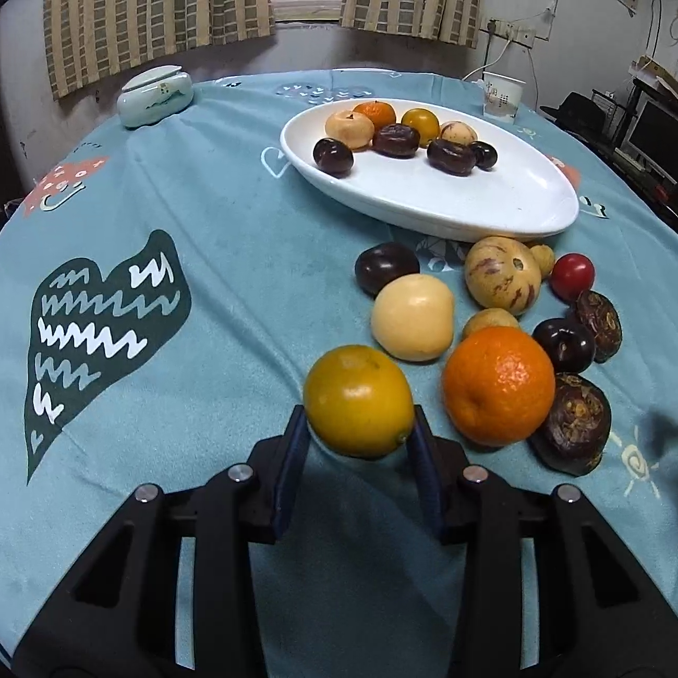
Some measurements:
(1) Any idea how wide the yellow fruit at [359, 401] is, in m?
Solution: Approximately 0.036 m.
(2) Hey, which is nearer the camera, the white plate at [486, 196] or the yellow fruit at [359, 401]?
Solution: The yellow fruit is in front.
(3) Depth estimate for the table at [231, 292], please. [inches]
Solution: The depth is 6.2 in.
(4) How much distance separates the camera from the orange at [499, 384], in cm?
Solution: Depth: 9.9 cm.
